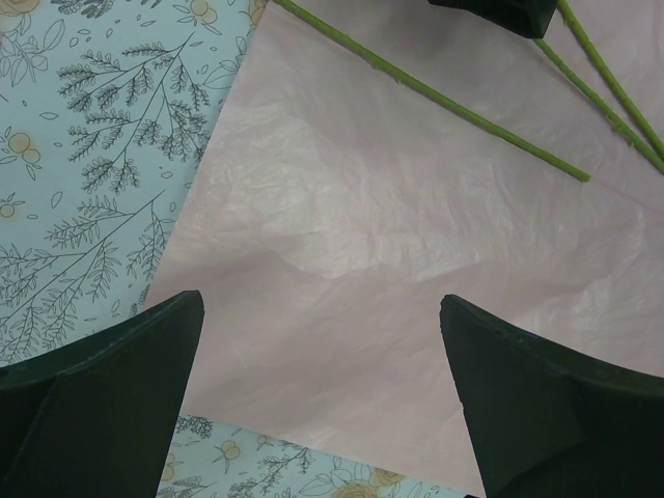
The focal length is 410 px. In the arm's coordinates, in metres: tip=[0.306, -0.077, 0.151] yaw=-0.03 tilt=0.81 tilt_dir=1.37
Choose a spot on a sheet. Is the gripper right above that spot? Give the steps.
Sheet: pixel (347, 204)
Where the gripper would land: (289, 264)
Error right in the image ≈ 0.040 m
Error up in the image ≈ 0.041 m
Image right, in the arm's axes = (cos(yaw), sin(yaw)) = (cos(-0.03), sin(-0.03)) = (1.000, -0.030)
Image up, in the arm's axes = (-sin(yaw), cos(yaw)) = (0.030, 1.000)
Move = error right × image right + error up × image up = 0.040 × (1.000, -0.030) + 0.041 × (0.030, 1.000) = (0.041, 0.040) m
Goal = tip + move = (0.306, -0.077) + (0.041, 0.040) = (0.347, -0.037) m
Length of the move = √(0.041² + 0.040²) = 0.057 m
Lined up (within 0.02 m)? 0.057 ≥ 0.02, so no
